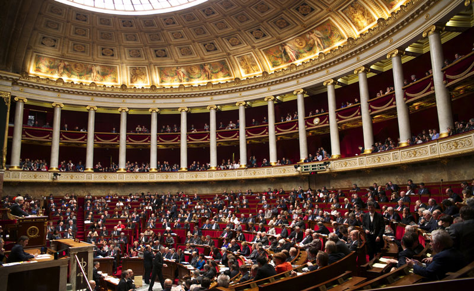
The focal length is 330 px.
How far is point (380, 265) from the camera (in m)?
6.037
